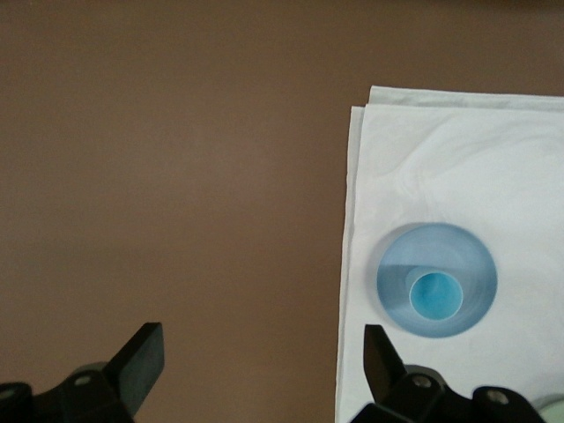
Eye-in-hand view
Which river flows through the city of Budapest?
The Danube

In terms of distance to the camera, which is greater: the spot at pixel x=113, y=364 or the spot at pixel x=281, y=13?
spot at pixel x=281, y=13

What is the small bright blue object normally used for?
Holding drinks

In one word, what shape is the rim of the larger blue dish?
Round

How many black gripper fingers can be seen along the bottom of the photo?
Two

